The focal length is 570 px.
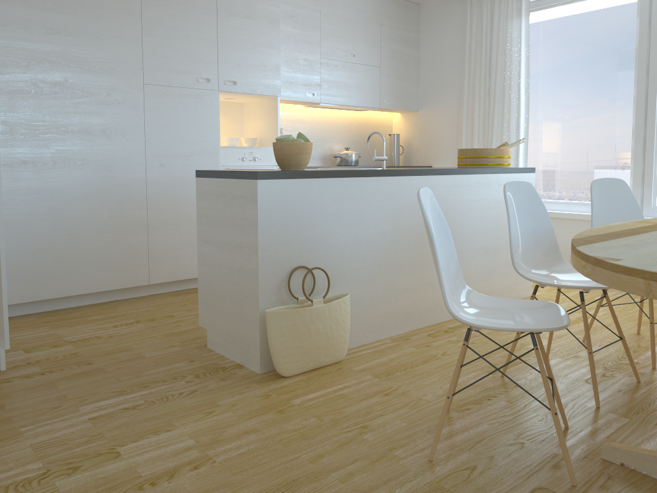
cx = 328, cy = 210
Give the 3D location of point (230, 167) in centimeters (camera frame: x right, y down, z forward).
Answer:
(-79, -35, 457)

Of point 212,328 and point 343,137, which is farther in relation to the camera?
point 343,137

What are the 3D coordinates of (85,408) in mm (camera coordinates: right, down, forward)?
(-981, 799, 2293)

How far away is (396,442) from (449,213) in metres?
1.78

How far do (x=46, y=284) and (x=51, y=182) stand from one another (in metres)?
0.67

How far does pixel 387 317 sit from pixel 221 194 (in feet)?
3.83

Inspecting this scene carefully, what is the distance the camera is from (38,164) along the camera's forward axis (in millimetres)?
3637

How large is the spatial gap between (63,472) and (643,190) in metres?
4.55

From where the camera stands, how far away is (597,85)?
15.9 ft

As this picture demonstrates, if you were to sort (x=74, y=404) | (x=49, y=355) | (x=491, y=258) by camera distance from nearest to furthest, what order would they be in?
(x=74, y=404) < (x=49, y=355) < (x=491, y=258)

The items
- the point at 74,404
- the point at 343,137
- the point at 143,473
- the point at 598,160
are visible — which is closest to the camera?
the point at 143,473

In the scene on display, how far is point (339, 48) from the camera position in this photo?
5471mm

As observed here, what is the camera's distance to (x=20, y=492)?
171cm

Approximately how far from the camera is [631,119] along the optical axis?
4.67 metres

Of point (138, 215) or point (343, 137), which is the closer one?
point (138, 215)

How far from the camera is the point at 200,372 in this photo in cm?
269

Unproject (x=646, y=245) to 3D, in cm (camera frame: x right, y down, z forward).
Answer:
(100, 11, 178)

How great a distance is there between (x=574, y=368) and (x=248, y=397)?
5.09ft

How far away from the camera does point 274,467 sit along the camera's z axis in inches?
72.7

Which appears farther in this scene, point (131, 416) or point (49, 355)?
point (49, 355)

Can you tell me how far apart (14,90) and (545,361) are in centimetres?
336

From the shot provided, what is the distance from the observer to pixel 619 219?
125 inches

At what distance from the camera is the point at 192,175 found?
4334mm
